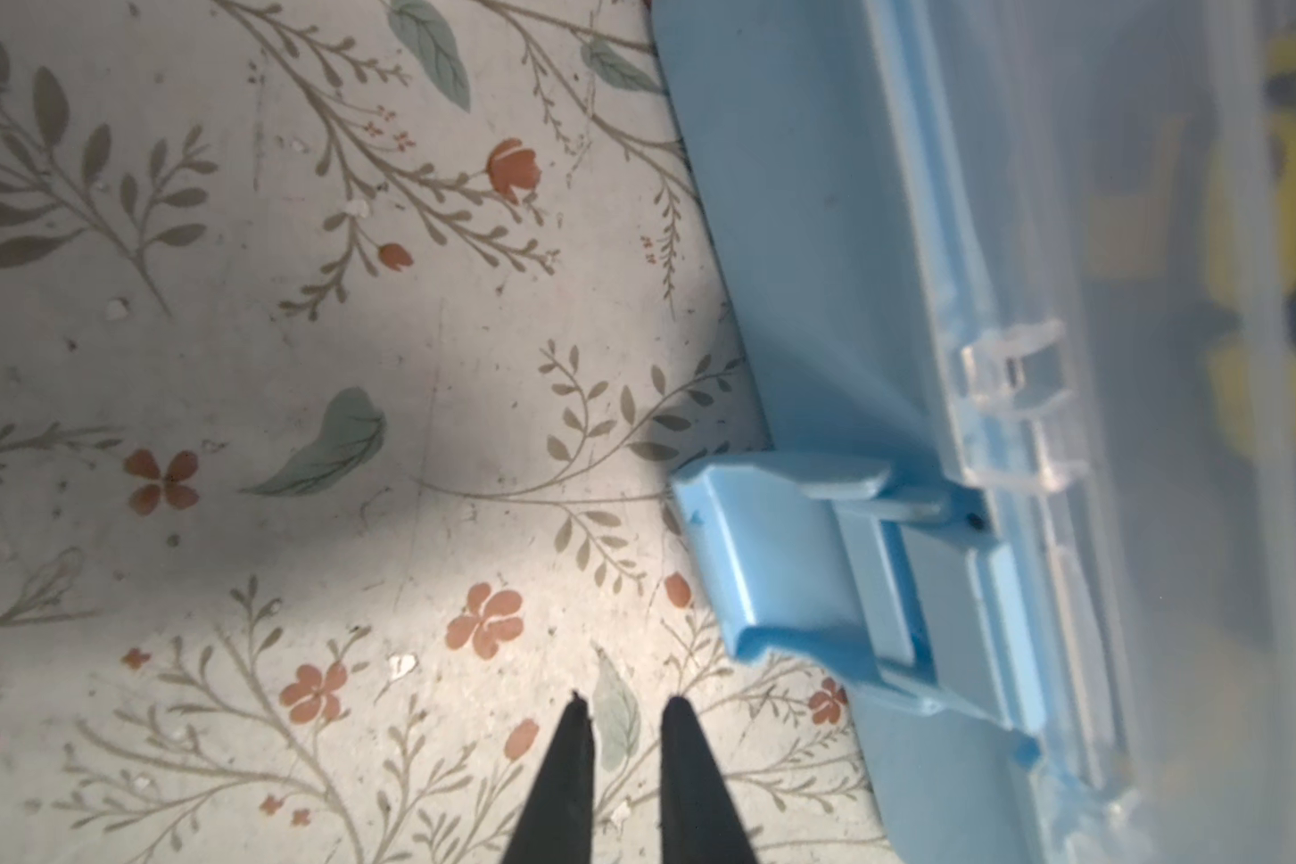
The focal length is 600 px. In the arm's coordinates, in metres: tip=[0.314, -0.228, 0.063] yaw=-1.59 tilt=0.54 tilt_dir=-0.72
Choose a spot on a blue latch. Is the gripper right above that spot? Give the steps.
Blue latch: pixel (853, 571)
Spot straight below the gripper: (541, 611)
Gap right in the picture: about 0.049 m
Gap up in the picture: about 0.018 m
Picture right, in the arm's axes = (cos(yaw), sin(yaw)) = (cos(-1.59), sin(-1.59)) = (-0.019, -1.000)
Picture up, in the arm's axes = (-sin(yaw), cos(yaw)) = (1.000, -0.019)
Move = gap right * picture right + gap up * picture up = 0.049 * (-0.019, -1.000) + 0.018 * (1.000, -0.019) = (0.017, -0.049) m
Target = tip + move = (0.314, -0.228) + (0.017, -0.049) = (0.331, -0.277) m
Distance to move = sqrt(0.017^2 + (-0.049)^2) = 0.052 m
Lined up (within 0.02 m)? 0.052 >= 0.02, so no
